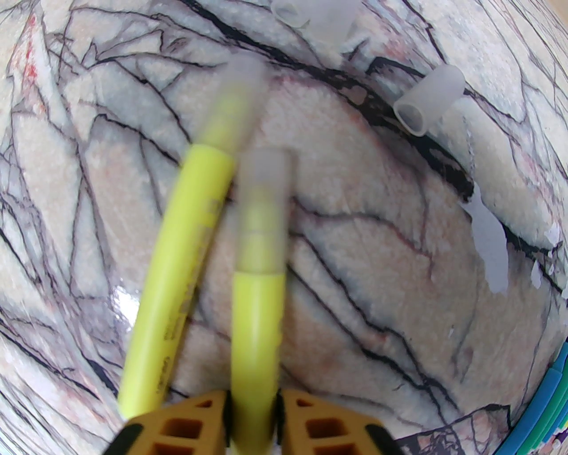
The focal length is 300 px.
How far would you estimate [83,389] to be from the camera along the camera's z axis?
93mm

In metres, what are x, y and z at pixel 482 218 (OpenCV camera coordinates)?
(0.093, -0.005, 0.094)

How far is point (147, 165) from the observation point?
0.313 feet

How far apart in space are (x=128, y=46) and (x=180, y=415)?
0.13 m

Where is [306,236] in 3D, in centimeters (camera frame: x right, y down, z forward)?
(1.6, 0.2, 9.4)

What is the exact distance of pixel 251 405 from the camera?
8.0 centimetres

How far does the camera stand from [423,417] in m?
0.09

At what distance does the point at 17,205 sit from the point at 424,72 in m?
0.18

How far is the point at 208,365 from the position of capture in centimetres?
9.3

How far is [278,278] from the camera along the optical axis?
8.3cm

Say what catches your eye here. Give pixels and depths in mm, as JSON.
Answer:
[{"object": "wrong cap", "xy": [242, 73], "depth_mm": 96}]

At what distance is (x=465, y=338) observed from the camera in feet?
0.30

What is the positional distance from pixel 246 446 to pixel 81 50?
17.2 cm

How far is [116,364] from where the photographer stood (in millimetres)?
94
